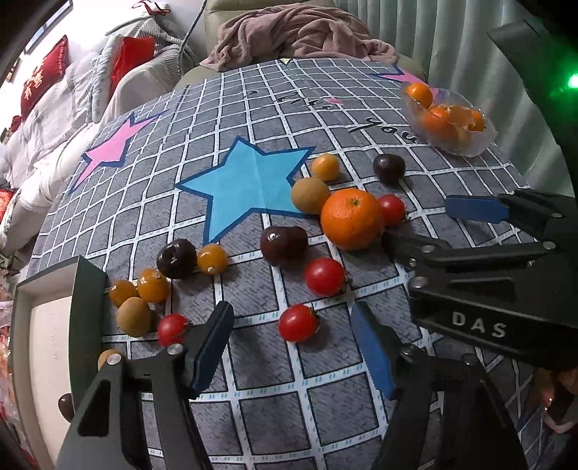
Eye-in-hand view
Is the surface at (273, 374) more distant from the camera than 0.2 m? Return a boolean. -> false
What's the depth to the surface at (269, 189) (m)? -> 0.174 m
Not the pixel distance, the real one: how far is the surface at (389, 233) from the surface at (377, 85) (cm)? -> 31.8 cm
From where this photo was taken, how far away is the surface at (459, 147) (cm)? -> 16.8 cm
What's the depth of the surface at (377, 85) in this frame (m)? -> 0.287 m
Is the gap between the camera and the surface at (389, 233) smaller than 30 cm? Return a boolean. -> true
